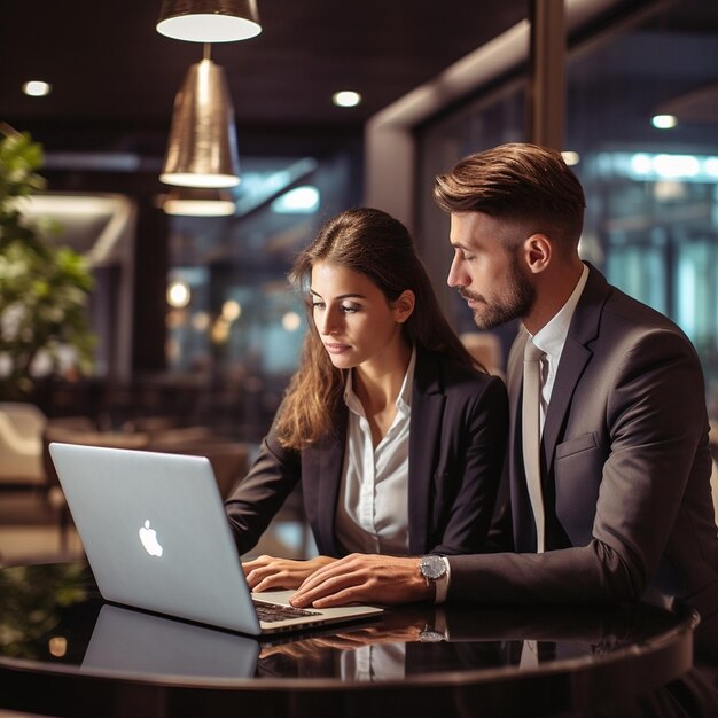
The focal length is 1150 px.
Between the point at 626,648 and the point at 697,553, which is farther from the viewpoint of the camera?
the point at 697,553

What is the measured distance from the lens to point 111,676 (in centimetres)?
153

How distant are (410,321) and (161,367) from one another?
765 centimetres

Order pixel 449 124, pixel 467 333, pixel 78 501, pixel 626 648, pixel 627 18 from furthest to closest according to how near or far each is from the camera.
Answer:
pixel 467 333, pixel 449 124, pixel 627 18, pixel 78 501, pixel 626 648

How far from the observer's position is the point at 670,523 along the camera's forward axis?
2104 mm

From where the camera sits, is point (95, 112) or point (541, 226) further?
point (95, 112)

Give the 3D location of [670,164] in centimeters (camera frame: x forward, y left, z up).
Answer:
(485, -131, 82)

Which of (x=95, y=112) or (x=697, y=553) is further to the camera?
(x=95, y=112)

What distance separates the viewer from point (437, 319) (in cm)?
268

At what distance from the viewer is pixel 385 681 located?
4.83 ft

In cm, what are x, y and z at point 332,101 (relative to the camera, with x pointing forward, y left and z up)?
(465, 11, 104)

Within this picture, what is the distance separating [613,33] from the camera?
491cm

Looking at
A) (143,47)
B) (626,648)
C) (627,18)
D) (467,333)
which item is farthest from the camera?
(467,333)

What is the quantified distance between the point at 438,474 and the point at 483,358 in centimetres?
451

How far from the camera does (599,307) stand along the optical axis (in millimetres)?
2348

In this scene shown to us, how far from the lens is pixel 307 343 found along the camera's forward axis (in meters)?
2.77

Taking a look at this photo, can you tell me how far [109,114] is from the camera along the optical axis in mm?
4633

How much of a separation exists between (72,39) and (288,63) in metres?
0.76

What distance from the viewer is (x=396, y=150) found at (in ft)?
23.4

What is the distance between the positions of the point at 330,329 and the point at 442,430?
330 millimetres

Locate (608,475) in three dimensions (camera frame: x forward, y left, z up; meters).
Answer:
(2.11, -0.46, -0.21)

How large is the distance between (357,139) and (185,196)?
5.34ft

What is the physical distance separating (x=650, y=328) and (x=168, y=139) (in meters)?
1.81
